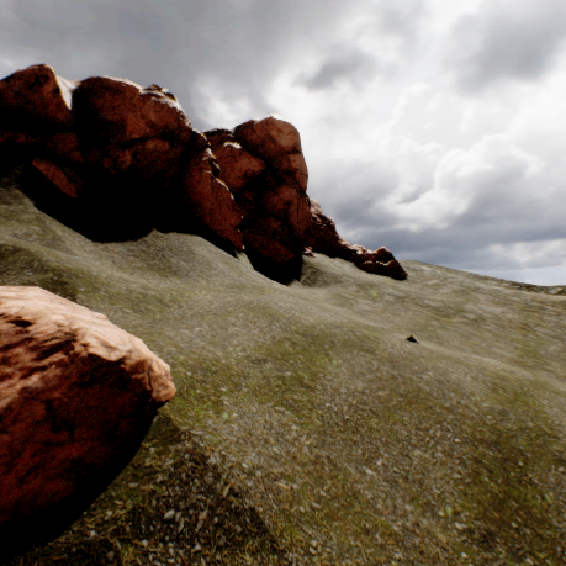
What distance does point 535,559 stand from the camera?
15.6 feet

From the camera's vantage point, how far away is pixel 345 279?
19234 mm

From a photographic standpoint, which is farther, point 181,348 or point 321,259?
point 321,259

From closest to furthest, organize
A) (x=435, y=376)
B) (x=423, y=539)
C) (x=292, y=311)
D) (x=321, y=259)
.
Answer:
(x=423, y=539)
(x=435, y=376)
(x=292, y=311)
(x=321, y=259)

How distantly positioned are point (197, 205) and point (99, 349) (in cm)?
1097

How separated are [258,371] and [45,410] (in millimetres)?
3022

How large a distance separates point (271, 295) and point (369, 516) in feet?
22.2

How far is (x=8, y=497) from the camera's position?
3114mm

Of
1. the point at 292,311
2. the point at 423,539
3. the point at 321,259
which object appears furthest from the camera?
the point at 321,259

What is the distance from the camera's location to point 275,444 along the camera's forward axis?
454cm

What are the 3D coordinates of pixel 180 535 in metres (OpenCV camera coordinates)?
(-0.83, 2.02, 3.17)

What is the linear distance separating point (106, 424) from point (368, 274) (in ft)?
67.7

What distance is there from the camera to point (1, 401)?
3.46m

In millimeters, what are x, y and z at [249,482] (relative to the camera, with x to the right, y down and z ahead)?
(-324, 1879, 3753)

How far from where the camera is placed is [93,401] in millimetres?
3629

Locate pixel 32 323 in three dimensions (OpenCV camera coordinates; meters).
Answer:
(-2.82, 0.46, 4.29)

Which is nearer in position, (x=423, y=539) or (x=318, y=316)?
(x=423, y=539)

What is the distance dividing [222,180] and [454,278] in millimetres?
36593

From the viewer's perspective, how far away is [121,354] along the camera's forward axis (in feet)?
13.1

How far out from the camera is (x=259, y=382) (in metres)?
5.61

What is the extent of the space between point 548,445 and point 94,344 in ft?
23.3

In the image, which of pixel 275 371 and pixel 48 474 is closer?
pixel 48 474

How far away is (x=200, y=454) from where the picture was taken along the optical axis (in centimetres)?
372
